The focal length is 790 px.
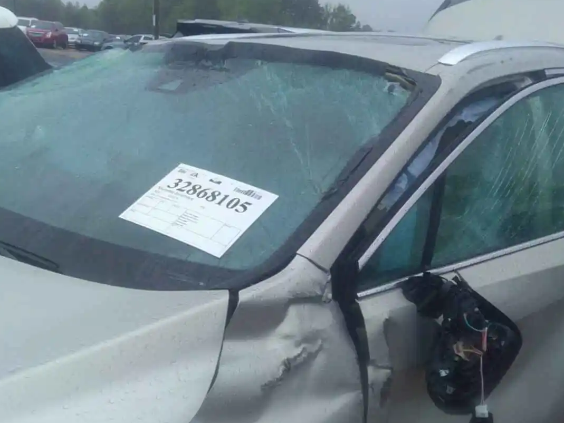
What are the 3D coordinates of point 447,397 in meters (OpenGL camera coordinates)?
(0.41, -0.46, -1.91)

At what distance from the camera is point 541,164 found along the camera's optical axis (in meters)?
2.58

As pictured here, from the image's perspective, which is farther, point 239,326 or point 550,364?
point 550,364

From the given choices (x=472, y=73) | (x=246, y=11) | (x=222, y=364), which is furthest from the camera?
(x=246, y=11)

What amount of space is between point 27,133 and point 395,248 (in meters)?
1.28

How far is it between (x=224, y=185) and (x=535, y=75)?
118cm

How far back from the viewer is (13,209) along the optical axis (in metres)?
2.13

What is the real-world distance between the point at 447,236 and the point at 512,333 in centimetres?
31

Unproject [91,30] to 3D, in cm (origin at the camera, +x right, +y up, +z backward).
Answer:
(-960, 910, -4077)

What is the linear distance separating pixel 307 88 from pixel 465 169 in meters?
0.53

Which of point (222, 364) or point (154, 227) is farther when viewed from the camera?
point (154, 227)

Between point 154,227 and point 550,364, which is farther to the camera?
point 550,364

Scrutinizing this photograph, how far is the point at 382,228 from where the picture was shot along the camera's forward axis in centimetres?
190

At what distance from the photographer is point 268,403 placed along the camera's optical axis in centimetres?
160

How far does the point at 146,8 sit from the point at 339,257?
41369mm

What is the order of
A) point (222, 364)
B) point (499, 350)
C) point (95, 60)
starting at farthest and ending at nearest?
point (95, 60) → point (499, 350) → point (222, 364)

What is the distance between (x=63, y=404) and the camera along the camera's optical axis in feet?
4.65

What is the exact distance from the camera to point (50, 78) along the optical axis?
3015mm

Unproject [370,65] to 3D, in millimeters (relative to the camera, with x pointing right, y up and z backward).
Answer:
(264, 436, -2376)

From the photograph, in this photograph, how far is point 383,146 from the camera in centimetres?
202

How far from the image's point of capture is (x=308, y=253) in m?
1.78

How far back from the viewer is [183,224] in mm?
1940

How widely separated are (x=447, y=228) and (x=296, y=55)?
2.60ft
